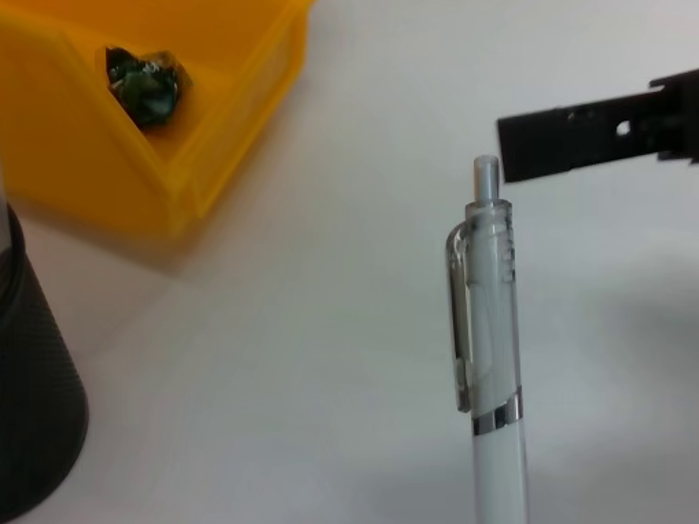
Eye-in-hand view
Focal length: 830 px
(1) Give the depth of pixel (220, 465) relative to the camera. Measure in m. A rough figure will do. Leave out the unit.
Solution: 0.31
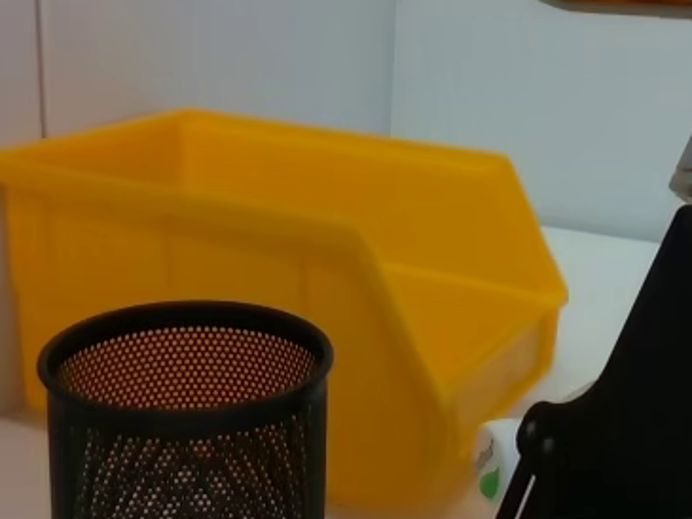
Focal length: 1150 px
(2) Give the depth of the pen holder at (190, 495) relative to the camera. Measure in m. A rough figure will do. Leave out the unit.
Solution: 0.31
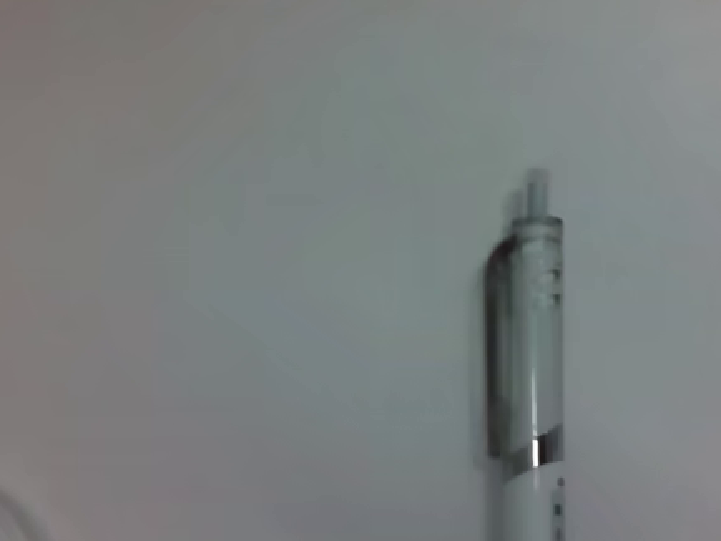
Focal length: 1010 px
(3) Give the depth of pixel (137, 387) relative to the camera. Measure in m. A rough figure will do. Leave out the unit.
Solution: 0.21
